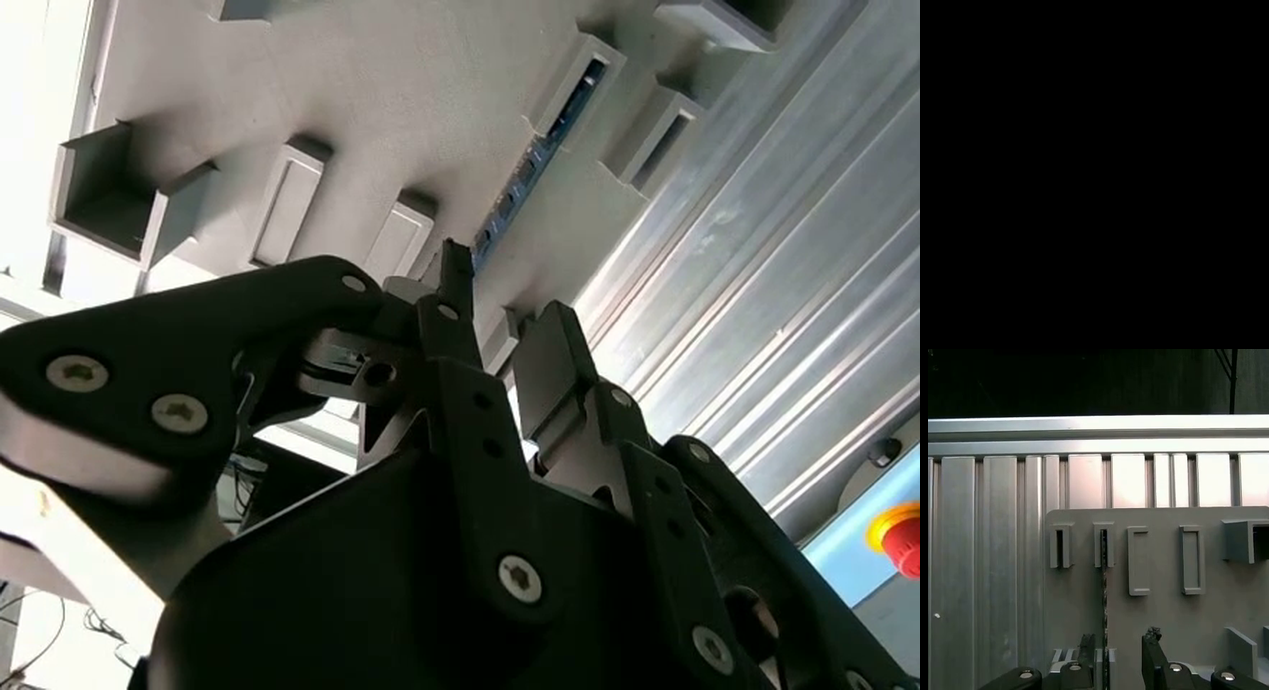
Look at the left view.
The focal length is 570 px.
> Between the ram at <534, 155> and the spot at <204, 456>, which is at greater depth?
the ram at <534, 155>
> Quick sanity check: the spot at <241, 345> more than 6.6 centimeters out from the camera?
yes
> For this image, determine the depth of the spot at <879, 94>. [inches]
8.5 inches
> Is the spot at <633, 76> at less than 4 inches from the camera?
no
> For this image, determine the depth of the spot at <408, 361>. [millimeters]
110 millimeters
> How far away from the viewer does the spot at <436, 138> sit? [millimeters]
222 millimeters
